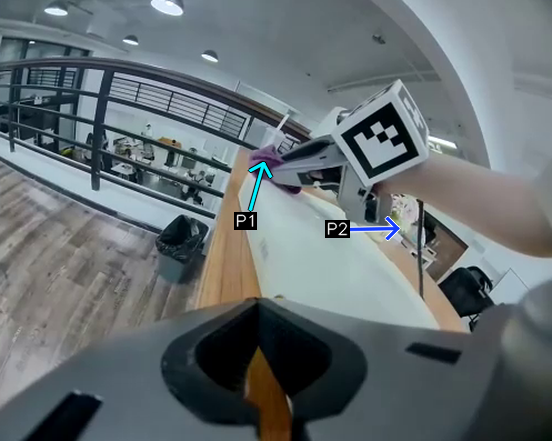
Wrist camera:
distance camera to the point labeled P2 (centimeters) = 54
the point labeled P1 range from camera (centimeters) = 24
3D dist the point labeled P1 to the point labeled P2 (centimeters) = 55
